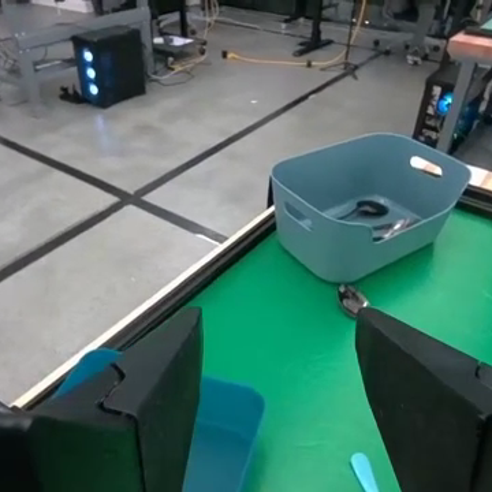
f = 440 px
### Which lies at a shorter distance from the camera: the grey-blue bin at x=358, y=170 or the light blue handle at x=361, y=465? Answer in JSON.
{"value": "light blue handle"}

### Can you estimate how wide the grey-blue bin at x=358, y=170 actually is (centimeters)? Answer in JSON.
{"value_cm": 29.2}

